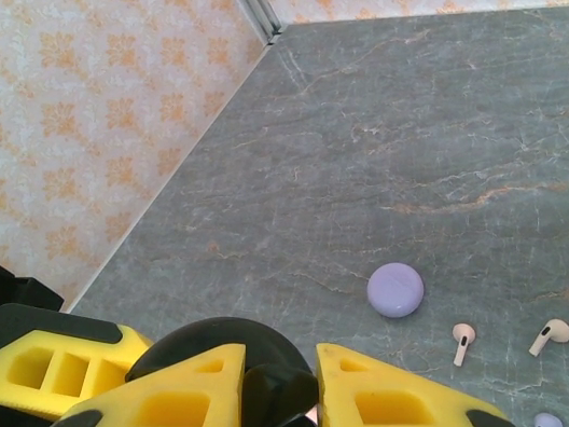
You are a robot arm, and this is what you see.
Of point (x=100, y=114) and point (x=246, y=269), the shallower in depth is point (x=246, y=269).
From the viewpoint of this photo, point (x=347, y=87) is 58.5 cm away.
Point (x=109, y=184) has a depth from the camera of 68.4 cm.
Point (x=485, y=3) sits 55.8 cm from the camera.
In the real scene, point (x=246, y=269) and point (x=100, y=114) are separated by 36.0 cm, point to point.
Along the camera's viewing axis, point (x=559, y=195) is 36.5 cm out.
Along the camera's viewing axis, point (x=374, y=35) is 62.7 cm out.
